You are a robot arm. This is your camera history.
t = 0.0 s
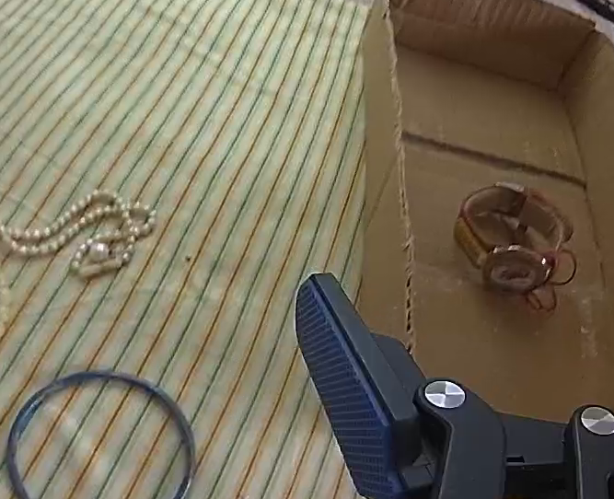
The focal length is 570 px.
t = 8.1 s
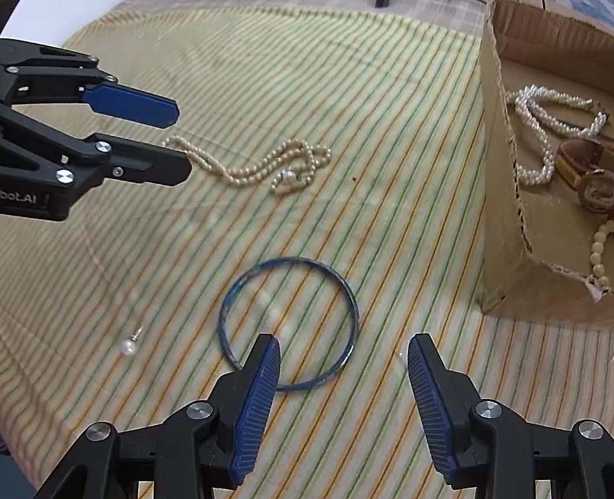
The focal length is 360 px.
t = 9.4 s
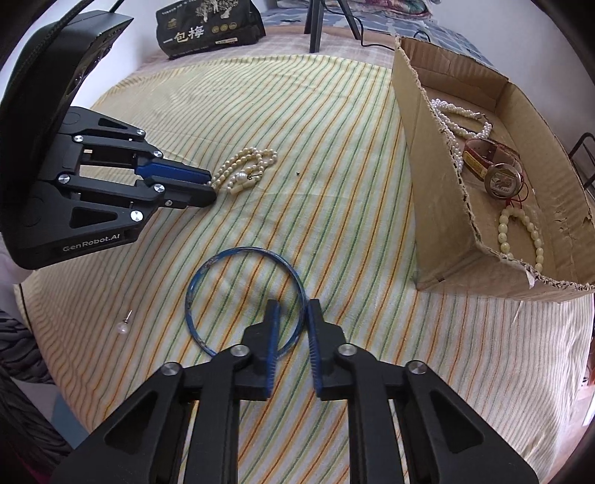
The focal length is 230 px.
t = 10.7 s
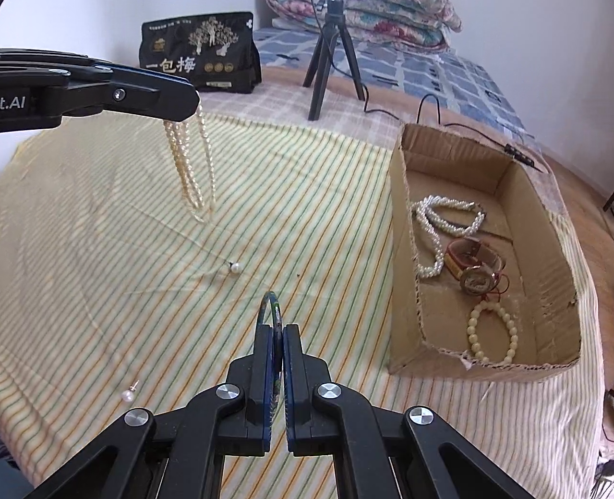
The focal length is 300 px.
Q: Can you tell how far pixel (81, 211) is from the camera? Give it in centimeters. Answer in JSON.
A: {"estimate_cm": 26}
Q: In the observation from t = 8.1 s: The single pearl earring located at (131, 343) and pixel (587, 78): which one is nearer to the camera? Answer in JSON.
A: {"estimate": "single pearl earring located at (131, 343)"}
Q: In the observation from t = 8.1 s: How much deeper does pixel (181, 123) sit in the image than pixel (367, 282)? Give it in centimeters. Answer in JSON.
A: {"estimate_cm": 8}
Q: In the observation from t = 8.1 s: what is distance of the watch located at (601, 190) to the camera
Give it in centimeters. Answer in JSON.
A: {"estimate_cm": 16}
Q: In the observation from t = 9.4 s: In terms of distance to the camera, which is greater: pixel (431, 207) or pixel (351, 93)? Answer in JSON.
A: {"estimate": "pixel (351, 93)"}
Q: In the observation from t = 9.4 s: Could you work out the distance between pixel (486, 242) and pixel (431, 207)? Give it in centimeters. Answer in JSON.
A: {"estimate_cm": 6}
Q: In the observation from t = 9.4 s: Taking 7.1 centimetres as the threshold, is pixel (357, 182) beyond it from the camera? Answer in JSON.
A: {"estimate": true}
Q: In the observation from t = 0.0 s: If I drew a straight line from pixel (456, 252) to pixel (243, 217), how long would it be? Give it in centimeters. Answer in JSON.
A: {"estimate_cm": 11}
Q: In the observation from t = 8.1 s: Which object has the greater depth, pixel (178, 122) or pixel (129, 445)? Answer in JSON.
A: {"estimate": "pixel (178, 122)"}
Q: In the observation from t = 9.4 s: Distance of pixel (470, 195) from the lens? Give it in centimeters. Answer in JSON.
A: {"estimate_cm": 13}
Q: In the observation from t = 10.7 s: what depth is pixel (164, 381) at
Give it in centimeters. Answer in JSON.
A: {"estimate_cm": 18}
